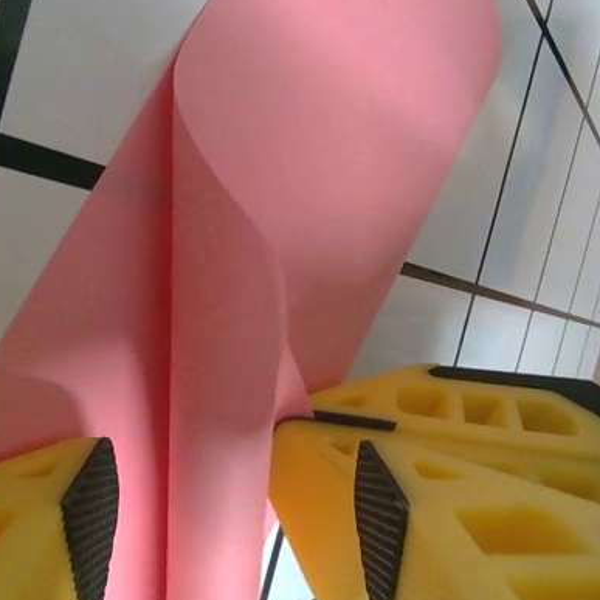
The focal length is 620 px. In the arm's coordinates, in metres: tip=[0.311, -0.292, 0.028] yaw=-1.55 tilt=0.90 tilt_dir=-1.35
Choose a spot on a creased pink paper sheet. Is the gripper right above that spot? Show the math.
Creased pink paper sheet: at (214, 286)
Going straight down, the gripper lands at: (147, 419)
Gap right in the image ≈ 0.010 m
Gap up in the image ≈ 0.024 m
Image right, in the arm's axes = (cos(yaw), sin(yaw)) = (cos(-1.55), sin(-1.55)) = (0.021, -1.000)
Image up, in the arm's axes = (-sin(yaw), cos(yaw)) = (1.000, 0.021)
Move = gap right · image right + gap up · image up = 0.010 · (0.021, -1.000) + 0.024 · (1.000, 0.021) = (0.024, -0.009) m
New position = tip + move = (0.311, -0.292) + (0.024, -0.009) = (0.335, -0.301) m
Length of the move = √(0.024² + (-0.009)²) = 0.026 m
Lined up (within 0.02 m)? 0.026 ≥ 0.02, so no
